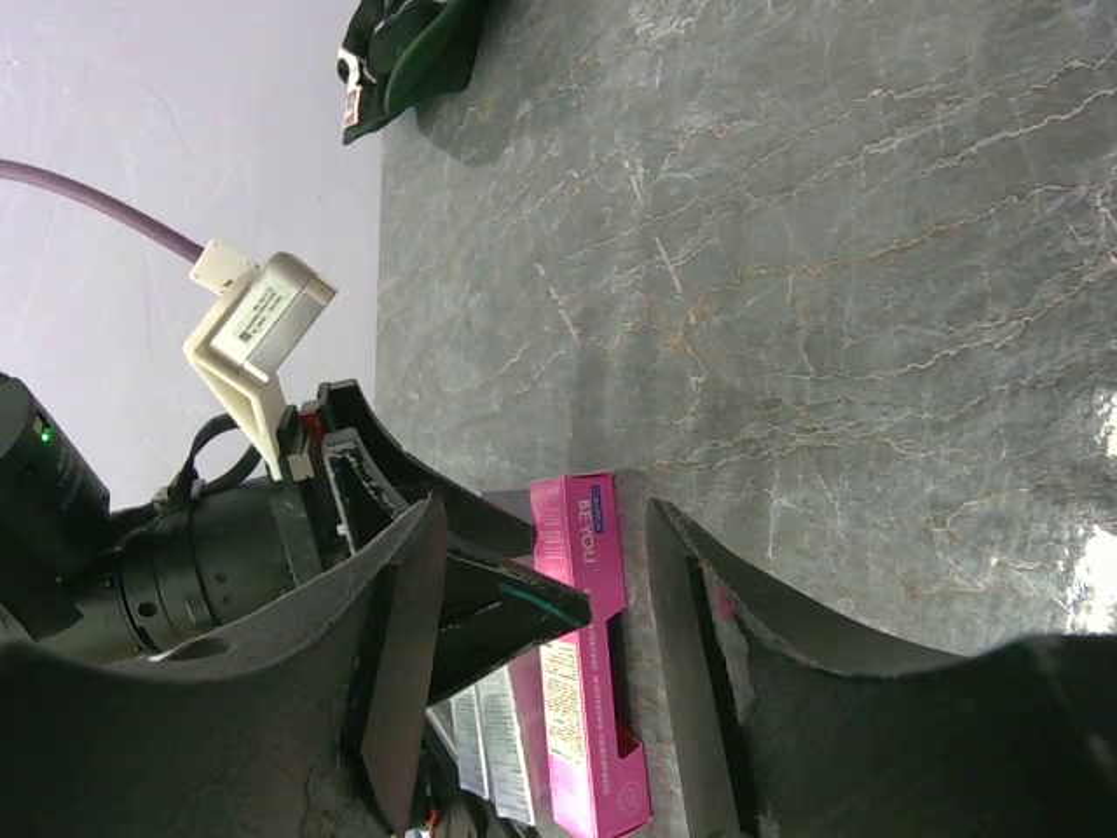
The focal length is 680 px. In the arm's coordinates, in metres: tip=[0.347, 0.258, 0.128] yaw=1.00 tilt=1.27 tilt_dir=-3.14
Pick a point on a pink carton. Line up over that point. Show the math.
Pink carton: at (596, 758)
Going straight down, the gripper lands at: (877, 498)
Gap right in the picture ≈ -0.127 m
Gap up in the picture ≈ -0.118 m
Picture right, in the arm's axes = (cos(yaw), sin(yaw)) = (cos(1.00), sin(1.00)) = (0.540, 0.841)
Picture up, in the arm's axes = (-sin(yaw), cos(yaw)) = (-0.841, 0.540)
Move = gap right × picture right + gap up × picture up = -0.127 × (0.540, 0.841) + (-0.118) × (-0.841, 0.540) = (0.031, -0.171) m
New position = tip + move = (0.347, 0.258) + (0.031, -0.171) = (0.378, 0.087) m
Distance to move = √(0.031² + (-0.171)²) = 0.174 m
Lined up before moving (within 0.02 m)? 0.174 ≥ 0.02, so no
